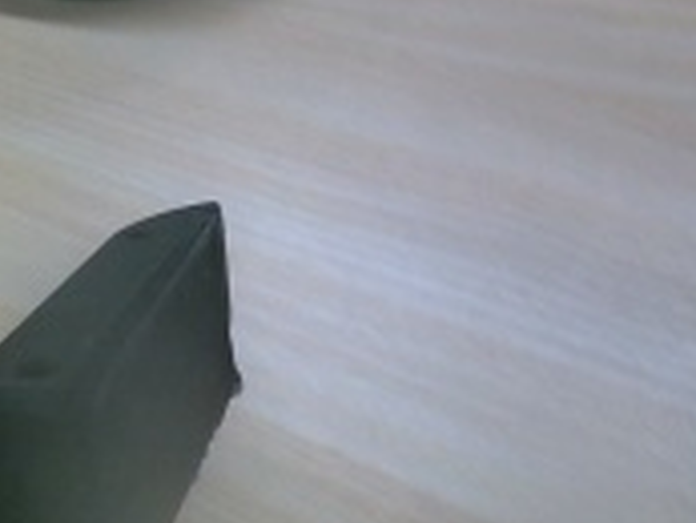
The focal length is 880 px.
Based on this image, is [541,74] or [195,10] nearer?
[541,74]

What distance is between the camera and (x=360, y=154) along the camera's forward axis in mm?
176

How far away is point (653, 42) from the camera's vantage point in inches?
6.45

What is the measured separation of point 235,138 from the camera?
188mm

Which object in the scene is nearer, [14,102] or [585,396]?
[585,396]

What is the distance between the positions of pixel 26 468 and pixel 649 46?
13.8 cm

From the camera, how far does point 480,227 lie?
161 millimetres

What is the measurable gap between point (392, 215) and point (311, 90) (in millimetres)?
36

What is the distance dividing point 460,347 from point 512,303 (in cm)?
1.2

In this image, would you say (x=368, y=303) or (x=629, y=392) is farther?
(x=368, y=303)

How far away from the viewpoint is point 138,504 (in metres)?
0.080

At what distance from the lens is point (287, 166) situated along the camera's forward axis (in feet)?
0.593

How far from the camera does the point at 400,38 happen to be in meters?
0.184

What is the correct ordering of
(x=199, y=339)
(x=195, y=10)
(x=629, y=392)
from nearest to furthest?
(x=199, y=339) < (x=629, y=392) < (x=195, y=10)

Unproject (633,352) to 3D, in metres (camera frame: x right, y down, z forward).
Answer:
(0.048, 0.015, 0.143)

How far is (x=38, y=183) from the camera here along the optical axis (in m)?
0.201

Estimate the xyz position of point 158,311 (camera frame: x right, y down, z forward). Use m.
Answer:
(-0.017, 0.004, 0.083)

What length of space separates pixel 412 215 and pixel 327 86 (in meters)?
0.038

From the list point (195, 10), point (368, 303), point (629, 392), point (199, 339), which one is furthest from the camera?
point (195, 10)

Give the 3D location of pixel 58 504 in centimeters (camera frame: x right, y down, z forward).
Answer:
(-2.2, 1.8, 7.2)

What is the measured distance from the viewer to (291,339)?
0.543ft

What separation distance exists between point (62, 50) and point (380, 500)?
0.440 ft

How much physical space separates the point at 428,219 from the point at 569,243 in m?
0.027
